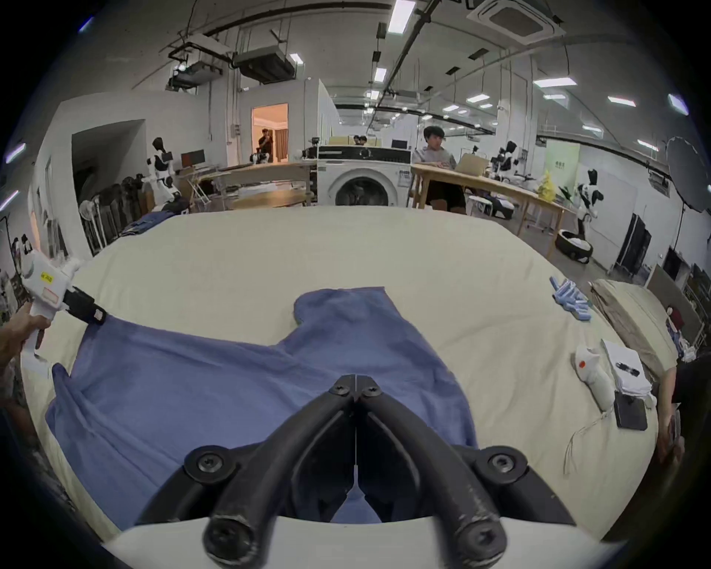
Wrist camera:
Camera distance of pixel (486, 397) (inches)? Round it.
That's 8 inches.
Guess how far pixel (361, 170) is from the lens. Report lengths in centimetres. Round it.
Maybe 116 centimetres.
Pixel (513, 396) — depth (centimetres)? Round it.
Roughly 19 centimetres.
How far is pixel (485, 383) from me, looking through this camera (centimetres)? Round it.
Approximately 21 centimetres.
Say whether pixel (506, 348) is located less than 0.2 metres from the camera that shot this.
no
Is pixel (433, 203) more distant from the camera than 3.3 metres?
no
